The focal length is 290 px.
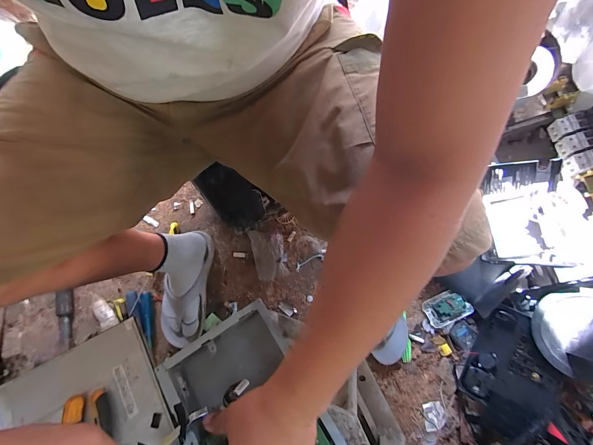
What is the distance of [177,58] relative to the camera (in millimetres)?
247

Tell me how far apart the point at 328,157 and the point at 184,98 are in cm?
16.4

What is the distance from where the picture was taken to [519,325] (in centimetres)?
60.1

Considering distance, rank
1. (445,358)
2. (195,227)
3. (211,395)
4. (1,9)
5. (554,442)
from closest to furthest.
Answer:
(211,395), (554,442), (445,358), (195,227), (1,9)

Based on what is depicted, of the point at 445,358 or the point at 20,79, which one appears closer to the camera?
the point at 20,79

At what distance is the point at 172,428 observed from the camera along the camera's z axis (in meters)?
0.345

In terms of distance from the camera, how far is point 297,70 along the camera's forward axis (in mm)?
313

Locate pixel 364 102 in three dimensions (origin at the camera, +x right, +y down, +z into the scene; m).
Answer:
(0.066, -0.115, 0.280)

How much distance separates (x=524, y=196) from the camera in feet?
2.145

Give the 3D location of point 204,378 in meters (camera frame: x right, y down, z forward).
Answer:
(-0.115, 0.195, 0.364)

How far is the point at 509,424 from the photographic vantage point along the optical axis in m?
0.545

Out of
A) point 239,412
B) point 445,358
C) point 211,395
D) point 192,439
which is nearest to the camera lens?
point 239,412

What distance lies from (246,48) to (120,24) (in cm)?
8.9

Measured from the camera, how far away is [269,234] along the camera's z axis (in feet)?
2.469

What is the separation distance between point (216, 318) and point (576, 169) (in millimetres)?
871

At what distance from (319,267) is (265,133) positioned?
464 mm

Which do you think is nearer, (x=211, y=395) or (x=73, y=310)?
(x=211, y=395)

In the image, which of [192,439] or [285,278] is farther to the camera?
[285,278]

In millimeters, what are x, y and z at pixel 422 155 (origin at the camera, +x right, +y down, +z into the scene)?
(78, -42, 180)

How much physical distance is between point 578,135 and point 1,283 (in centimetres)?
98.4

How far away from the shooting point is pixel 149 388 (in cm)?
35.8

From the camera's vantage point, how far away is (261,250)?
0.748 metres

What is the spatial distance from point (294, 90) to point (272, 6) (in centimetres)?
12.2
